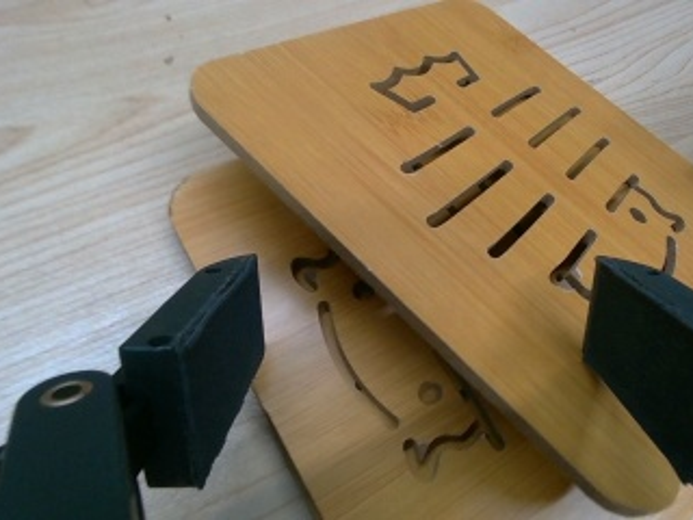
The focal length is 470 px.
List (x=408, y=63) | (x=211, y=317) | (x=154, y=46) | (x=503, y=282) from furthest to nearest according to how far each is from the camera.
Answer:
(x=154, y=46) → (x=408, y=63) → (x=503, y=282) → (x=211, y=317)

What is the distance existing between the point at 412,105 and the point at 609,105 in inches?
3.48

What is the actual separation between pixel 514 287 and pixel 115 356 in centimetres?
9.6

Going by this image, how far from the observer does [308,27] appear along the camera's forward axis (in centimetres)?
18.6

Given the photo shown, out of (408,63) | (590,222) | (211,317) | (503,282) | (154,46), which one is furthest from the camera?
(154,46)

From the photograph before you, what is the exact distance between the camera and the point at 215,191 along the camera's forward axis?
136mm

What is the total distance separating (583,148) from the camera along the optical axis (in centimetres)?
14.6

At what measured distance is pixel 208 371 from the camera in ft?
0.24

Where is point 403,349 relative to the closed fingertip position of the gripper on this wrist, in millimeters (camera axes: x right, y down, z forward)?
(-2, 15, 6)

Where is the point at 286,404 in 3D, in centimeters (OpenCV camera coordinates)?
(-1.4, 3.3, 11.0)

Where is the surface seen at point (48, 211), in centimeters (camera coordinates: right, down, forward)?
(-8.2, -1.3, 13.5)

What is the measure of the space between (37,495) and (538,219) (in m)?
0.11

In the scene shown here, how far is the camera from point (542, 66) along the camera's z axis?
0.553ft

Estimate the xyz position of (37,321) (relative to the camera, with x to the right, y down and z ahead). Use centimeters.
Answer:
(-7.6, 1.5, 12.0)

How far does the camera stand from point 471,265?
9.8cm

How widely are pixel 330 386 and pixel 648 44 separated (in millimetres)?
219

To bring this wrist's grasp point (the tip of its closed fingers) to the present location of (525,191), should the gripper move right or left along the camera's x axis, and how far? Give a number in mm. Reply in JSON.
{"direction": "right", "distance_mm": 30}

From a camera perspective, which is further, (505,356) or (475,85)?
(475,85)

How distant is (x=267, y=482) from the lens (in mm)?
108

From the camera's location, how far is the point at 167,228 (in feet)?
0.45

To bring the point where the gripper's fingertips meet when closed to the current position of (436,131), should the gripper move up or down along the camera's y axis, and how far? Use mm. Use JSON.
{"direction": "up", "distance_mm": 42}

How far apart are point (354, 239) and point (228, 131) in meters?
0.04

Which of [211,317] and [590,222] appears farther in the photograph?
[590,222]

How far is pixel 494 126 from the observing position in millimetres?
136

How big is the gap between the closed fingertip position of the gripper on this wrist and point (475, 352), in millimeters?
28

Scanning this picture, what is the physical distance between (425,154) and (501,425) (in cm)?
7.0
